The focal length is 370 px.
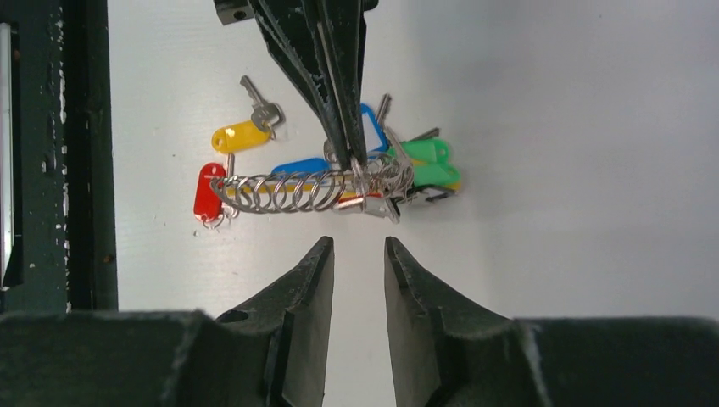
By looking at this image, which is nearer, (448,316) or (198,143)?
(448,316)

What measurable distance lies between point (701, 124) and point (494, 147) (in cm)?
15.7

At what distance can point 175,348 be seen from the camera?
0.103 ft

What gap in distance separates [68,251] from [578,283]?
41.0cm

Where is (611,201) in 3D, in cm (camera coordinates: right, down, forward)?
(19.0, -0.2, 27.6)

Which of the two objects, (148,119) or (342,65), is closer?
(342,65)

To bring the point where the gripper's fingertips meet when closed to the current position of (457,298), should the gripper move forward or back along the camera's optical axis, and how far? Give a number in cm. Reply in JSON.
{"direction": "back", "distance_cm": 5.9}

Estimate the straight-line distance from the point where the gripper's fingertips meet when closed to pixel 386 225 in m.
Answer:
0.139

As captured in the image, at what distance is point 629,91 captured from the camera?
281mm

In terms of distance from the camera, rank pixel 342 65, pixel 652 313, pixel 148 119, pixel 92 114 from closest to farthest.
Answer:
1. pixel 342 65
2. pixel 652 313
3. pixel 148 119
4. pixel 92 114

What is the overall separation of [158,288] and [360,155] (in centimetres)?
23.2

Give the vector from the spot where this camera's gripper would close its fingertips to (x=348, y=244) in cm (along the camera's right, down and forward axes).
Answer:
(-0.9, 1.5, 13.8)

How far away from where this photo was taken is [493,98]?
0.946ft

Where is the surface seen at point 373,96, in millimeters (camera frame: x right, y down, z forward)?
(9, -87, 295)

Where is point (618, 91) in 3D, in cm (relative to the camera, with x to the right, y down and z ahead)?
(20.0, -8.8, 28.2)

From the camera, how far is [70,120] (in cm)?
31.3

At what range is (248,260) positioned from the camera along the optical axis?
0.292 meters

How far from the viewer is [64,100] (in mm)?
311

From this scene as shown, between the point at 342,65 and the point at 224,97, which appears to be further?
the point at 224,97

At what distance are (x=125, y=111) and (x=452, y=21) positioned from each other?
0.933 ft

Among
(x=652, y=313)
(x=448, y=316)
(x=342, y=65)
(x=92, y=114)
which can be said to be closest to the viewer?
(x=448, y=316)

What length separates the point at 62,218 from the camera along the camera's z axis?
11.90 inches

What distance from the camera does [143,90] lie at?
30.9cm

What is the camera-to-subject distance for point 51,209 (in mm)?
303

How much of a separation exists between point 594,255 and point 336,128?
0.234 metres

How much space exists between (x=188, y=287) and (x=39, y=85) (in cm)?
22.1

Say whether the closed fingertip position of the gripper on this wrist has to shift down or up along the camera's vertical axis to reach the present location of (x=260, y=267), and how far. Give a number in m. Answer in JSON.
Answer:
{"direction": "down", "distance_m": 0.034}
